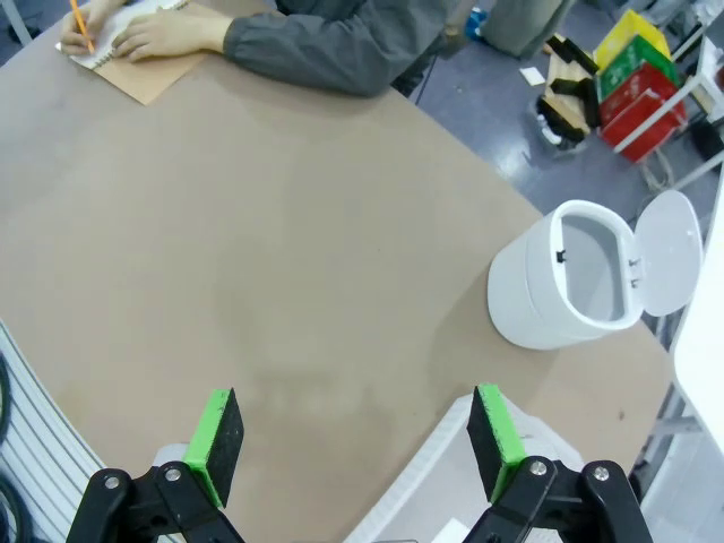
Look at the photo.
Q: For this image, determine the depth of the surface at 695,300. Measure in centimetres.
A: roughly 55.1 cm
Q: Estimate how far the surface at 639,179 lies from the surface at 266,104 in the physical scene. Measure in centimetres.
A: roughly 217.1 cm
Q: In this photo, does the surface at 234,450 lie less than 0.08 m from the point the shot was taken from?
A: nope
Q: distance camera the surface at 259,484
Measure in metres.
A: roughly 0.375 m
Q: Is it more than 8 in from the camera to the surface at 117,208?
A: yep
